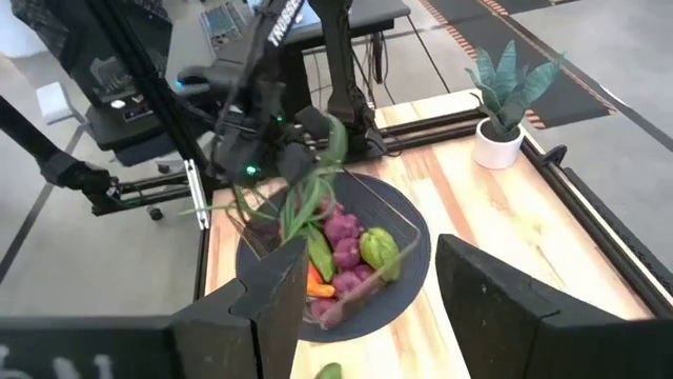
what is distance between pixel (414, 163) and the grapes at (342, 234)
31 cm
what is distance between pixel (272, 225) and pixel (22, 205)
230 cm
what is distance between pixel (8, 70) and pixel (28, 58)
21 cm
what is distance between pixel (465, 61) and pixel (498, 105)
217 cm
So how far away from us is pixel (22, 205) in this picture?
209 cm
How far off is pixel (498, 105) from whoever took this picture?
66 cm
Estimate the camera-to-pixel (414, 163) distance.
80 cm
